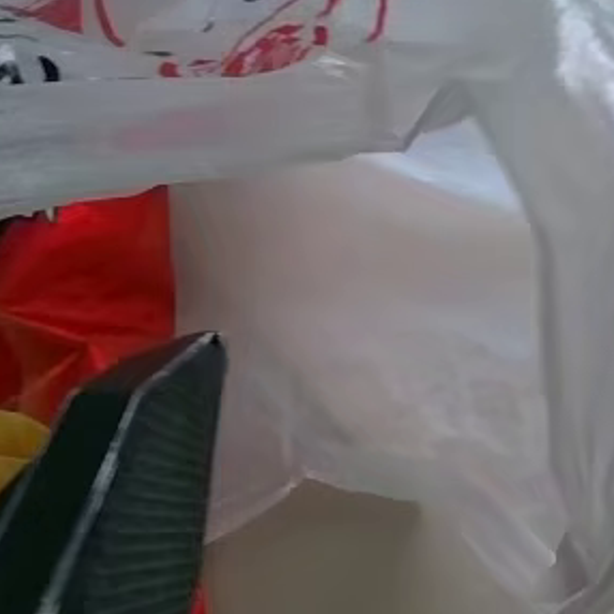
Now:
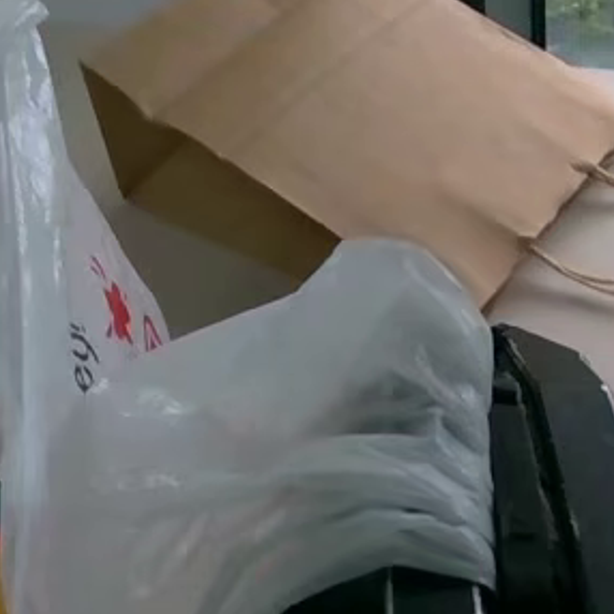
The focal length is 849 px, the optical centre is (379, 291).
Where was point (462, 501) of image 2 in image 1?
moved
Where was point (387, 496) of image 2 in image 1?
moved
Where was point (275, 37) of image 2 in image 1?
out of view
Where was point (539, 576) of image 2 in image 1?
on the gripper
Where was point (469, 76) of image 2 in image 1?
out of view
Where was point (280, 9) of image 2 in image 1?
out of view
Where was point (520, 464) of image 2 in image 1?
on the gripper
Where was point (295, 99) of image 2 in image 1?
out of view
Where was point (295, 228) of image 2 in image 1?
out of view
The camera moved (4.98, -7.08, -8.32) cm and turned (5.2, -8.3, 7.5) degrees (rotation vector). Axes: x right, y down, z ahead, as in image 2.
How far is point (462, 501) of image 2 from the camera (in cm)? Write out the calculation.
Match in image 1: it moved, so can't triangulate
Estimated depth ≈ 6.2 cm
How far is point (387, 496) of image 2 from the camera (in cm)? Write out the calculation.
Match in image 1: it moved, so can't triangulate
Estimated depth ≈ 6.2 cm
